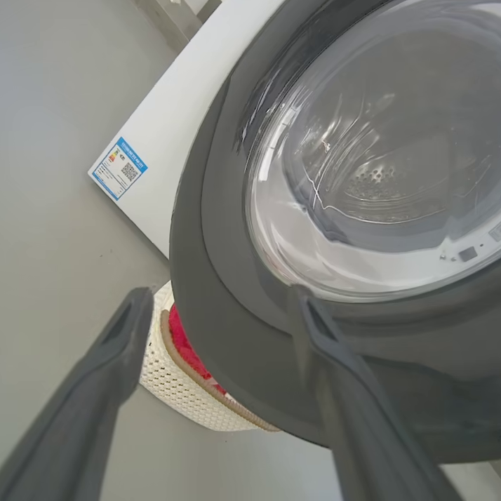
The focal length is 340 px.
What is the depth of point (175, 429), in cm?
56.3
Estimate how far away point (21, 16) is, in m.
0.630
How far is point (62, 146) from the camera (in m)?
0.598
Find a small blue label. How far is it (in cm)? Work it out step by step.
Position in the image: (121, 166)
Opposite edges: (105, 156), (133, 182)
Apparent span = √((133 − 105)² + (182 − 156)²) = 38 px
Actual span ≈ 6.8 cm
Distance = focal length × actual span / apparent span = 340 × 6.8 / 38 = 60.8 cm
